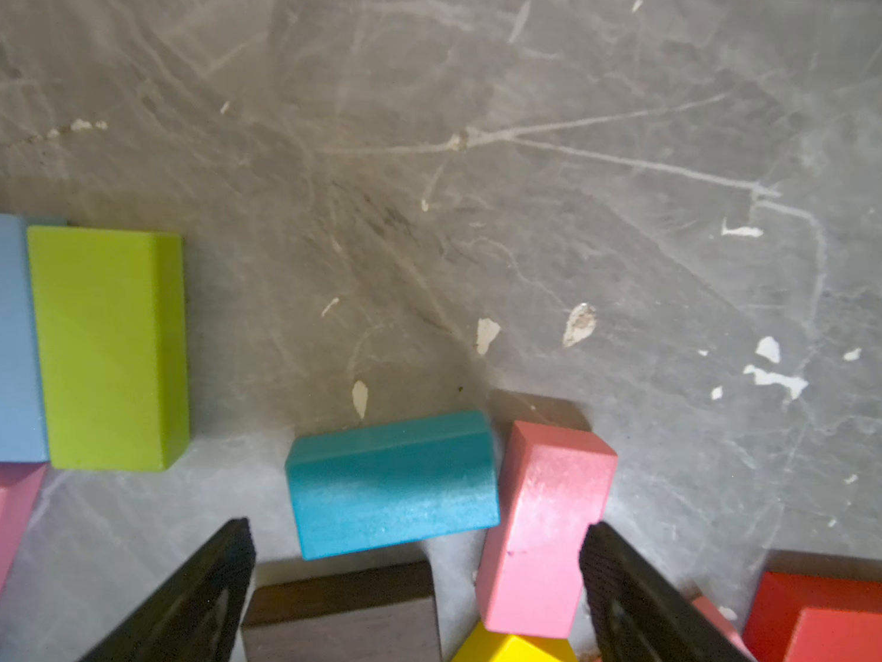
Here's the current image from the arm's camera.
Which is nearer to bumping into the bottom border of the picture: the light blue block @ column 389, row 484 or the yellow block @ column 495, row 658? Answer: the yellow block
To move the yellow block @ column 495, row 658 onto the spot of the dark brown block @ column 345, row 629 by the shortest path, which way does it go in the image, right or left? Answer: left
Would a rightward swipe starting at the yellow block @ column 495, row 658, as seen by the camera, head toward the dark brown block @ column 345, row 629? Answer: no
